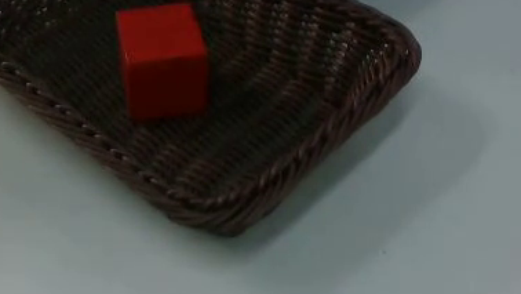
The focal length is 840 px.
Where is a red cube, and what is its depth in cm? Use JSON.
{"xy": [164, 60], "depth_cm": 49.3}
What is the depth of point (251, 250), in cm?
47.4
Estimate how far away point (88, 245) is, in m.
0.482
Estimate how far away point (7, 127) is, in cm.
55.0
